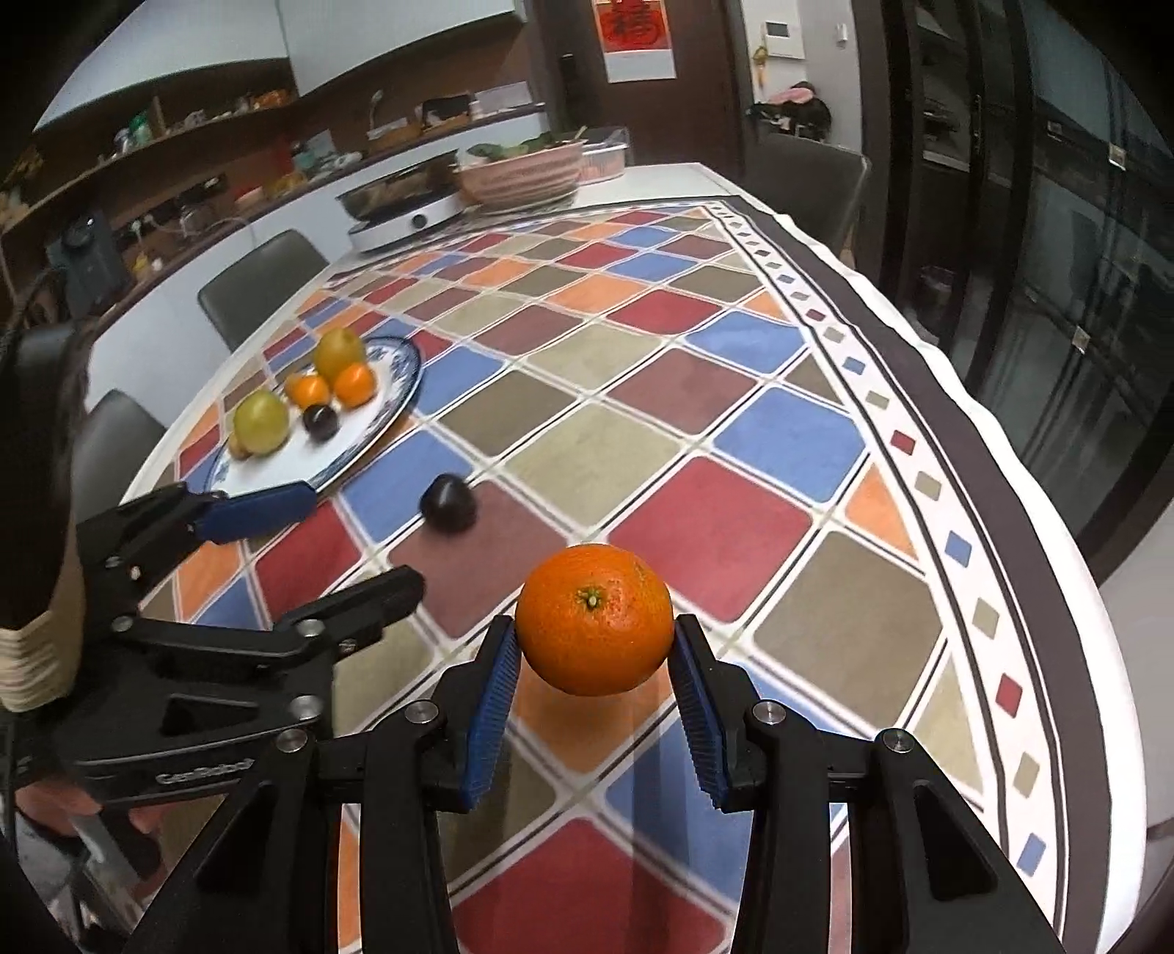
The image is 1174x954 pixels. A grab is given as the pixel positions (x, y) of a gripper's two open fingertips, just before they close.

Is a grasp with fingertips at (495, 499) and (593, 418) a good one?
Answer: No

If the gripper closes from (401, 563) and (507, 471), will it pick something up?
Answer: Yes

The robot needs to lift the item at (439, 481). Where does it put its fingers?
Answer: [[412, 542], [496, 489]]

